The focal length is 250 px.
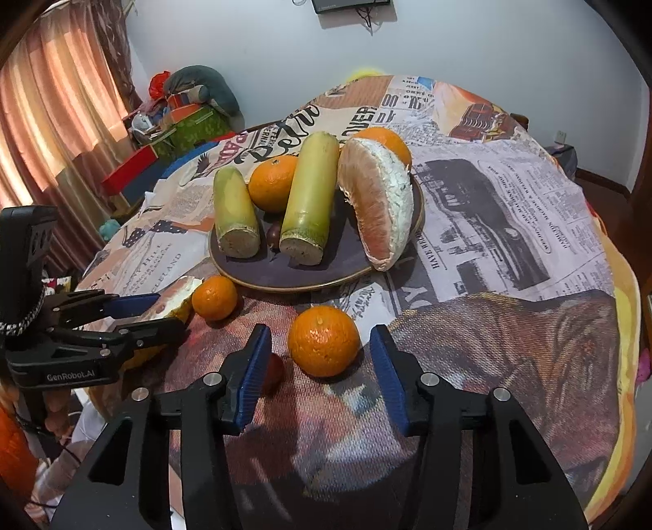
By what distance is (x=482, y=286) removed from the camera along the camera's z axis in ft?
0.452

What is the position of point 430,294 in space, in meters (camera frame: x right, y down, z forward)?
(0.069, 0.015, 0.145)

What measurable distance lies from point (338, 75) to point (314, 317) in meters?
1.525

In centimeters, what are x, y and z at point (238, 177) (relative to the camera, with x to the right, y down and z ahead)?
(-8.0, -9.3, 23.3)

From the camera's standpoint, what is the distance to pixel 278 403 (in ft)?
0.395

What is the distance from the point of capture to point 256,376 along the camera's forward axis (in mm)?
86

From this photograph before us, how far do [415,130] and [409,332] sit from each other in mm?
322

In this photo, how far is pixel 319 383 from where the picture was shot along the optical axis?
0.126m

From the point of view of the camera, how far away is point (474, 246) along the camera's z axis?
0.159m

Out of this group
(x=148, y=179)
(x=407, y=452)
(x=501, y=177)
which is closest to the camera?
(x=407, y=452)

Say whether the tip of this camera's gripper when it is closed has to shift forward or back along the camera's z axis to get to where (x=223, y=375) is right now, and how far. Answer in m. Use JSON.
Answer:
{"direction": "back", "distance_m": 0.053}

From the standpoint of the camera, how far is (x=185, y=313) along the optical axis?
0.557 feet

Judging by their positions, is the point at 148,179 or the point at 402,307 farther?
the point at 148,179

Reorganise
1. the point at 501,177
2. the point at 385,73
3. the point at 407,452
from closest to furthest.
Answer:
1. the point at 407,452
2. the point at 501,177
3. the point at 385,73

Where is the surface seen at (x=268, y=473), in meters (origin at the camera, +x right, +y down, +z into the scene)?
(-0.024, 0.099, 0.092)

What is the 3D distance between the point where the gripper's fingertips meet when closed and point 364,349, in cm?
2.6

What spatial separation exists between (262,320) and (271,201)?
0.110 meters

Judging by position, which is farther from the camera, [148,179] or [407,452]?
[148,179]

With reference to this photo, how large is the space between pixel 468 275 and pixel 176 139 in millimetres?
1695

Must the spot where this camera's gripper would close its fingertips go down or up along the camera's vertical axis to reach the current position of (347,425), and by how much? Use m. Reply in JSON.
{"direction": "down", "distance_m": 0.039}

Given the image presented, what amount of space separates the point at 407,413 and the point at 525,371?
0.329ft

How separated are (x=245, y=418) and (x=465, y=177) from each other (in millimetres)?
262

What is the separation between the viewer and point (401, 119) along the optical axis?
0.398 metres

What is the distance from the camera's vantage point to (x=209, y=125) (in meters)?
1.350

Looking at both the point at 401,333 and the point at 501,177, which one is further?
the point at 501,177

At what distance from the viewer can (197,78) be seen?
113.1 cm

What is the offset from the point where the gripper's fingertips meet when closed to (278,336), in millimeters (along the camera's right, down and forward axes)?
(-26, 4, 21)
